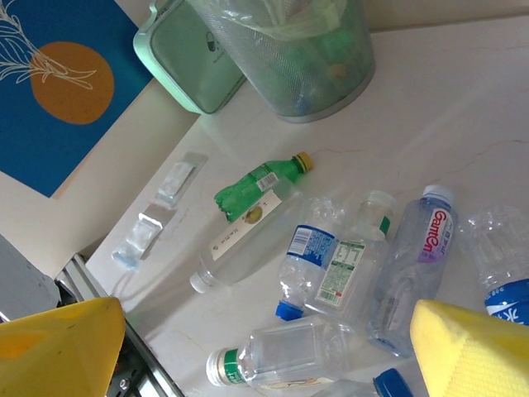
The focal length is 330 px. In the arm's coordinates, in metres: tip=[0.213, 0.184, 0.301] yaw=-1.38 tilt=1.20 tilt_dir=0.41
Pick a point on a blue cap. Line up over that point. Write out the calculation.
Blue cap: pixel (390, 385)
Going straight down, the gripper lands: below the picture
Gap right in the picture ≈ -0.014 m
Gap up in the picture ≈ 0.016 m
Picture right, in the arm's axes = (cos(yaw), sin(yaw)) = (cos(-1.38), sin(-1.38)) = (0.190, -0.982)
Picture up, in the arm's axes = (-sin(yaw), cos(yaw)) = (0.982, 0.190)
Move = gap right * picture right + gap up * picture up = -0.014 * (0.190, -0.982) + 0.016 * (0.982, 0.190) = (0.013, 0.017) m
New position = tip + move = (0.213, 0.184) + (0.013, 0.017) = (0.226, 0.201) m
Distance to move = sqrt(0.013^2 + 0.017^2) = 0.021 m
Lined up to begin with (within 0.02 m)? 0.021 >= 0.02, so no
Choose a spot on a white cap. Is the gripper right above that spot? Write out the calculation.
White cap: pixel (440, 192)
Going straight down, the gripper lands: below the picture
Gap right in the picture ≈ 0.079 m
Gap up in the picture ≈ 0.194 m
Picture right, in the arm's axes = (cos(yaw), sin(yaw)) = (cos(-1.38), sin(-1.38)) = (0.190, -0.982)
Picture up, in the arm's axes = (-sin(yaw), cos(yaw)) = (0.982, 0.190)
Move = gap right * picture right + gap up * picture up = 0.079 * (0.190, -0.982) + 0.194 * (0.982, 0.190) = (0.206, -0.041) m
New position = tip + move = (0.213, 0.184) + (0.206, -0.041) = (0.419, 0.143) m
Distance to move = sqrt(0.206^2 + (-0.041)^2) = 0.210 m
Lined up (within 0.02 m)? 0.210 >= 0.02, so no
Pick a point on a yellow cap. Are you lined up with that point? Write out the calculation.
Yellow cap: pixel (303, 159)
Going straight down, the gripper lands: below the picture
Gap right in the picture ≈ -0.079 m
Gap up in the picture ≈ 0.334 m
Picture right, in the arm's axes = (cos(yaw), sin(yaw)) = (cos(-1.38), sin(-1.38)) = (0.190, -0.982)
Picture up, in the arm's axes = (-sin(yaw), cos(yaw)) = (0.982, 0.190)
Move = gap right * picture right + gap up * picture up = -0.079 * (0.190, -0.982) + 0.334 * (0.982, 0.190) = (0.313, 0.141) m
New position = tip + move = (0.213, 0.184) + (0.313, 0.141) = (0.526, 0.325) m
Distance to move = sqrt(0.313^2 + 0.141^2) = 0.343 m
Lined up (within 0.02 m)? 0.343 >= 0.02, so no
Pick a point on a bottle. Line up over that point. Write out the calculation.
Bottle: pixel (410, 276)
Going straight down, the gripper lands: below the picture
Gap right in the picture ≈ 0.026 m
Gap up in the picture ≈ 0.105 m
Picture right, in the arm's axes = (cos(yaw), sin(yaw)) = (cos(-1.38), sin(-1.38)) = (0.190, -0.982)
Picture up, in the arm's axes = (-sin(yaw), cos(yaw)) = (0.982, 0.190)
Move = gap right * picture right + gap up * picture up = 0.026 * (0.190, -0.982) + 0.105 * (0.982, 0.190) = (0.108, -0.006) m
New position = tip + move = (0.213, 0.184) + (0.108, -0.006) = (0.321, 0.178) m
Distance to move = sqrt(0.108^2 + (-0.006)^2) = 0.108 m
Lined up to begin with (within 0.02 m)? 0.108 >= 0.02, so no
